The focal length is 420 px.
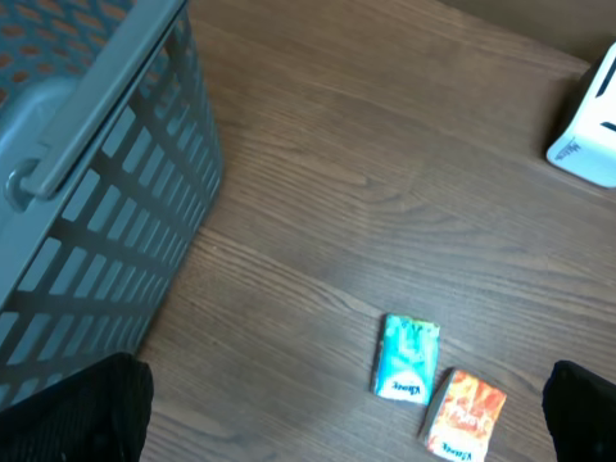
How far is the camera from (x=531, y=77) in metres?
0.474

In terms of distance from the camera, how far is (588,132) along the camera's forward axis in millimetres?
389

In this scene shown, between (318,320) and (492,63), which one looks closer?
(318,320)

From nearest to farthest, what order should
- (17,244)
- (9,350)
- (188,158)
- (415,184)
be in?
(17,244) < (9,350) < (188,158) < (415,184)

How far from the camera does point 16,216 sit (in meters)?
0.164

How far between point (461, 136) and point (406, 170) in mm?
77

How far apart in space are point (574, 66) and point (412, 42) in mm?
199

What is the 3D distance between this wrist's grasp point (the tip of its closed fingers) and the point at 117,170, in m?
0.179

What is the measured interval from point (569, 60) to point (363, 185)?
30.2 centimetres

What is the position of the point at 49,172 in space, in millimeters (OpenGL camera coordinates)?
(-94, 21, -161)

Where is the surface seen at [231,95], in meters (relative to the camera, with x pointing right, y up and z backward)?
(-0.085, 0.153, -0.481)

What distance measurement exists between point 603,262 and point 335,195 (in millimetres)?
297

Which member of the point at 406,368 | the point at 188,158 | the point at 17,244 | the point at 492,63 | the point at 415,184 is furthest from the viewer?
the point at 492,63

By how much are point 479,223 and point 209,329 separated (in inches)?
11.78

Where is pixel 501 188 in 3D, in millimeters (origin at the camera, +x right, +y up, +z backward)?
(213, 47, -443)

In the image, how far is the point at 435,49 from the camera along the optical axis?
48.7 centimetres

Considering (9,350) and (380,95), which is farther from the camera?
(380,95)

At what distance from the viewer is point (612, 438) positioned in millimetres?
69

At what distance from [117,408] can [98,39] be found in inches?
14.91

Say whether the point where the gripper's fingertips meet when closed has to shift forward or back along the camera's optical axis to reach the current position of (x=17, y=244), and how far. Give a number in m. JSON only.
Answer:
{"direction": "forward", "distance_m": 0.067}

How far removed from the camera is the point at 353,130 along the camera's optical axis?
466 mm

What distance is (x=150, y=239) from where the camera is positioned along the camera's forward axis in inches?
12.02

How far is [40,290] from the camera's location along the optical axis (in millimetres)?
205

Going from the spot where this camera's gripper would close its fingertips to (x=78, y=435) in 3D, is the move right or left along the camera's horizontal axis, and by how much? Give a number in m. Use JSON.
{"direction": "left", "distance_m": 0.048}

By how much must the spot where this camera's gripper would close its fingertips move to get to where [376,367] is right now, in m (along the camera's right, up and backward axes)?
(0.060, -0.100, -0.309)

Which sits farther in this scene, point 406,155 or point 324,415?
point 406,155

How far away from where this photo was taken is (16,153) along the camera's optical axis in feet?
1.461
